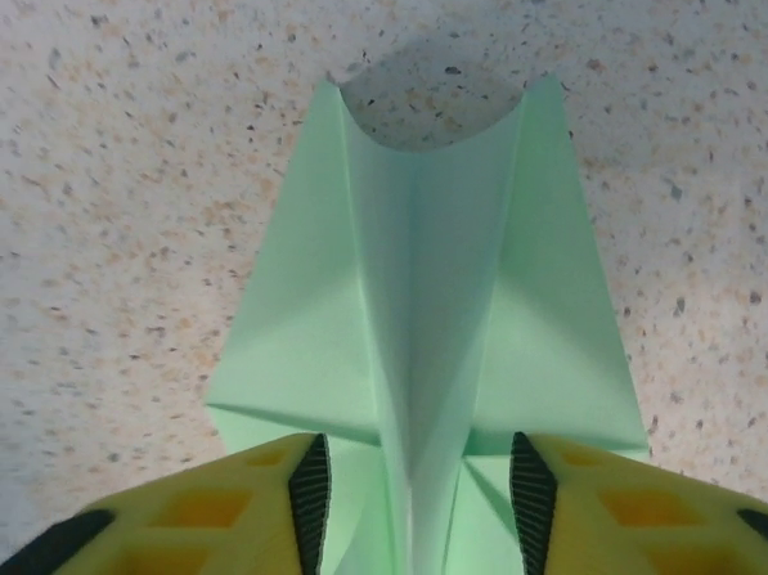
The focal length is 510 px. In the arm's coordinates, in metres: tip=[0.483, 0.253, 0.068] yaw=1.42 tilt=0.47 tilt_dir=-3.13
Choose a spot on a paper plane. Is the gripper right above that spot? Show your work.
Paper plane: pixel (425, 305)
Where the gripper would land: (433, 395)
Gap right in the picture ≈ -0.002 m
Gap up in the picture ≈ 0.026 m
Picture right, in the arm's axes = (cos(yaw), sin(yaw)) = (cos(1.42), sin(1.42)) = (0.150, 0.989)
Picture up, in the arm's axes = (-sin(yaw), cos(yaw)) = (-0.989, 0.150)
Move = gap right × picture right + gap up × picture up = -0.002 × (0.150, 0.989) + 0.026 × (-0.989, 0.150) = (-0.026, 0.002) m
Goal = tip + move = (0.483, 0.253) + (-0.026, 0.002) = (0.457, 0.255) m
Length of the move = √((-0.026)² + 0.002²) = 0.026 m
Lined up (within 0.02 m)? 0.026 ≥ 0.02, so no
